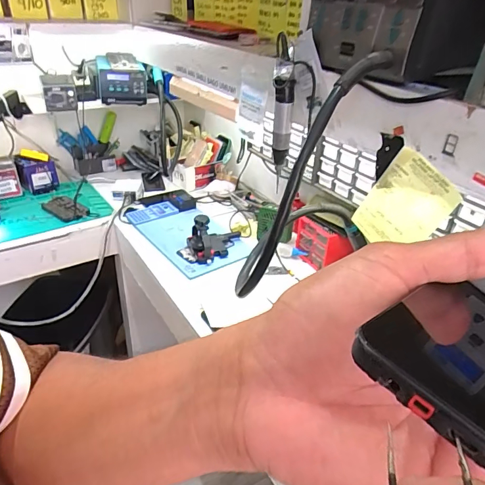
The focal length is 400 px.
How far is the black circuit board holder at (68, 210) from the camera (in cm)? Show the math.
Opposite edges: (41, 205), (90, 213)
Real size across the view ≈ 15.8 cm
Size in the image = √((90 − 41)² + (213 − 205)²) = 50 px
Distance from the camera = focal length × real size / size in the image = 400 × 15.8 / 50 = 126.4 cm
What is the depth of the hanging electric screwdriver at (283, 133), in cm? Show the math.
Opposite edges: (278, 57), (277, 192)
Real size across the view ≈ 22.7 cm
Size in the image = √((278 − 277)² + (192 − 57)²) = 135 px
Distance from the camera = focal length × real size / size in the image = 400 × 22.7 / 135 = 67.3 cm
